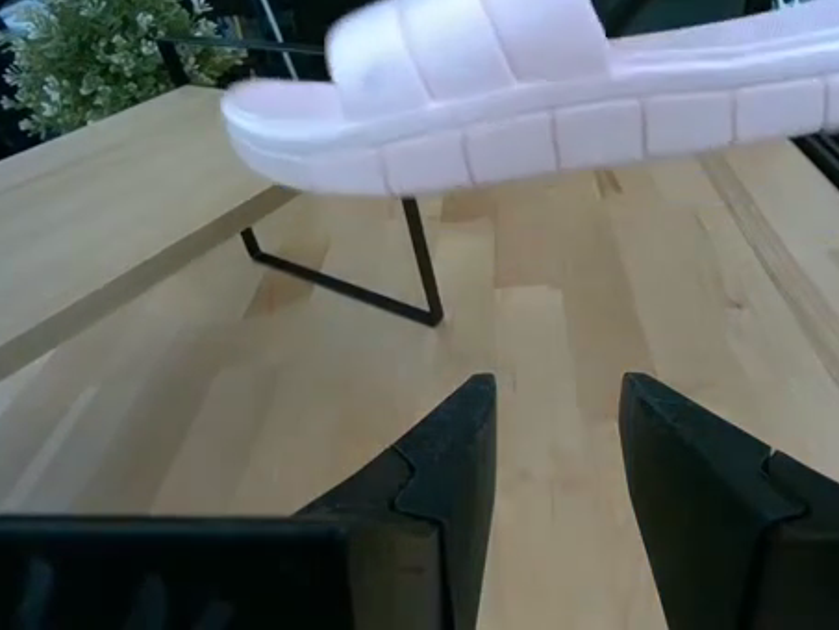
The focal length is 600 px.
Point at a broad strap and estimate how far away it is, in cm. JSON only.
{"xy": [489, 28], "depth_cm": 15.7}
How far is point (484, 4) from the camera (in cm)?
15.7
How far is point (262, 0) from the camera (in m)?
1.027
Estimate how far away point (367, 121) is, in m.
0.167
